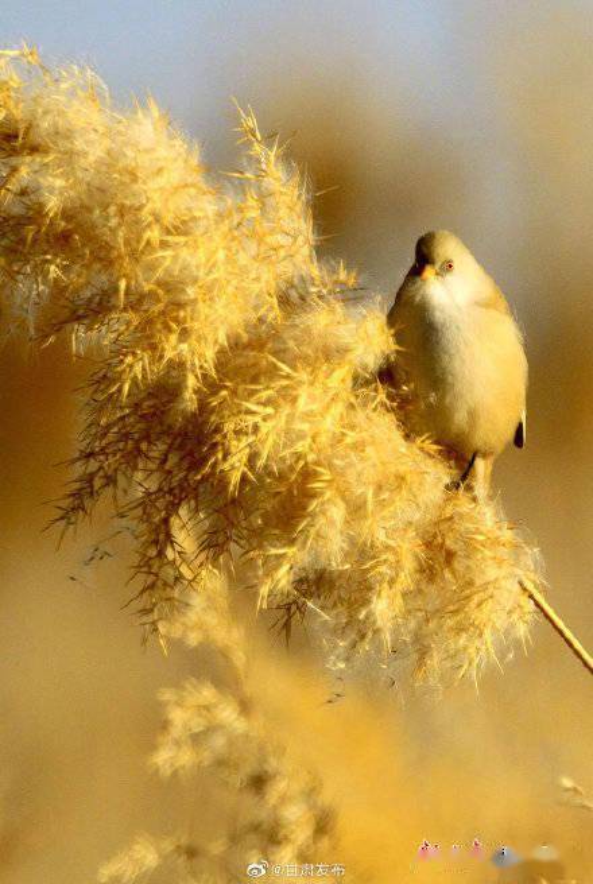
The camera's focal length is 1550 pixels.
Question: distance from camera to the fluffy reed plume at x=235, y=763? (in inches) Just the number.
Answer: 28.1

